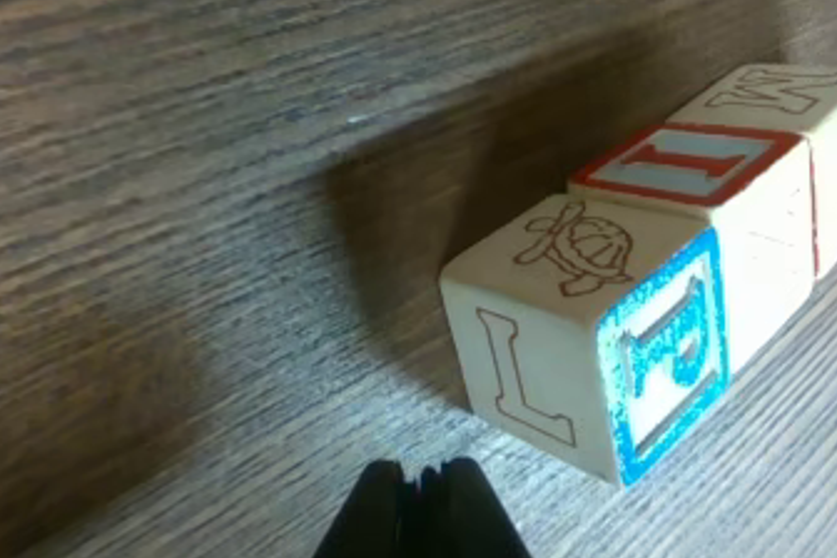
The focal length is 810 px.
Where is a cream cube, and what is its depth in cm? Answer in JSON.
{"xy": [584, 297], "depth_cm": 10.6}
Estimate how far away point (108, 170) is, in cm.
8.9
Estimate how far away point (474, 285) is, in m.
0.118
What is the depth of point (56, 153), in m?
0.085
